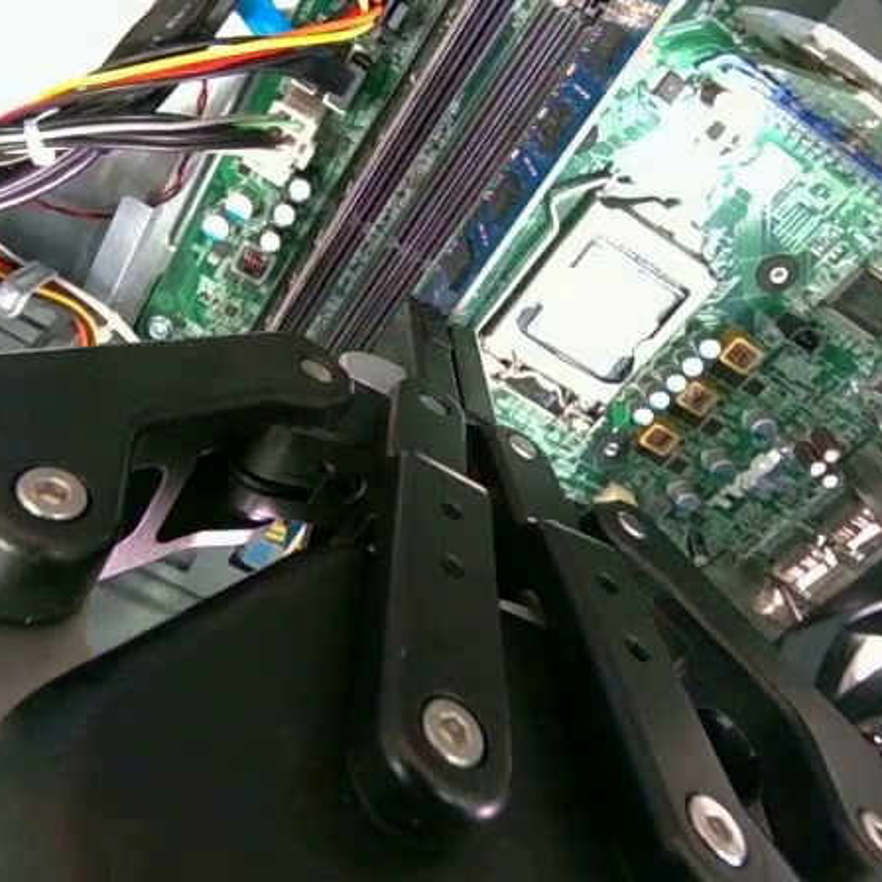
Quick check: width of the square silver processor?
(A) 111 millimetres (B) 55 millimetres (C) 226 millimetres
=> B
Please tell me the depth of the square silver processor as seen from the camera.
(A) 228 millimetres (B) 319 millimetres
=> A
